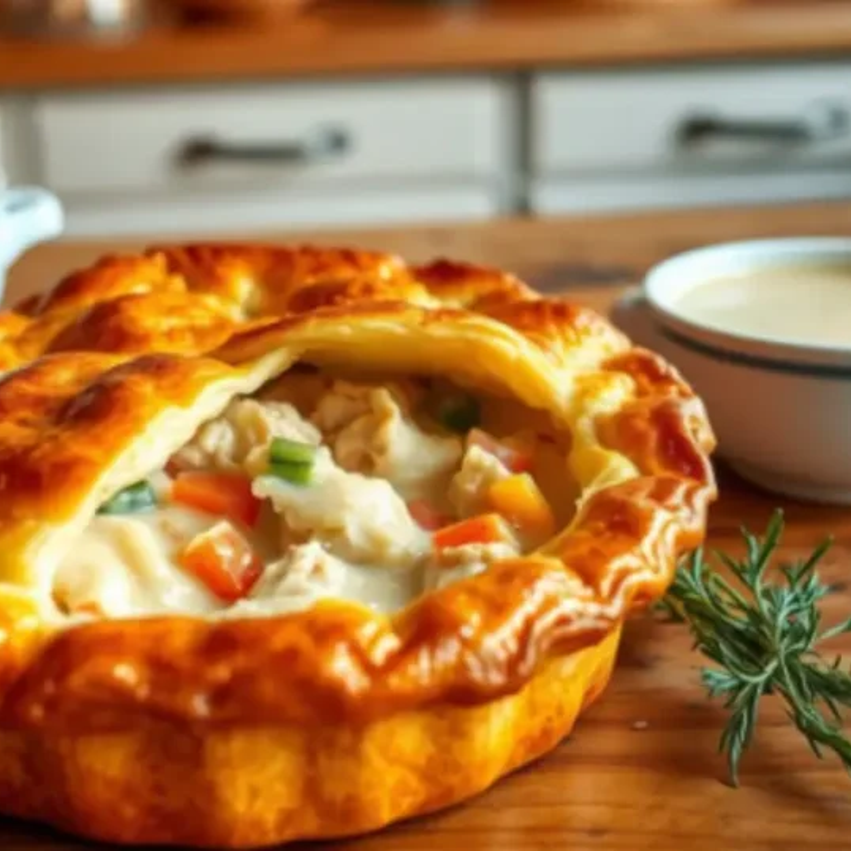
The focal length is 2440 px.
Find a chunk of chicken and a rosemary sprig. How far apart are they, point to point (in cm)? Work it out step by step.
Chunk of chicken: at (331, 581), depth ≈ 53.4 cm
Rosemary sprig: at (796, 668), depth ≈ 55.6 cm
Offset across the image ≈ 10.8 cm
Depth offset = 55.6 − 53.4 = 2.2 cm
Total distance = √(offset across the image² + depth offset²) = √(10.8² + 2.2²) = 11.0 cm
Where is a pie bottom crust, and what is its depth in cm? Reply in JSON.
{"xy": [249, 764], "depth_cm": 50.4}
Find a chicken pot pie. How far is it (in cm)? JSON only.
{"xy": [233, 537], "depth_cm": 55.0}
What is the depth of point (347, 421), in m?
0.593
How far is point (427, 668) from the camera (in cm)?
49.7
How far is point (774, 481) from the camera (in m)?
0.678
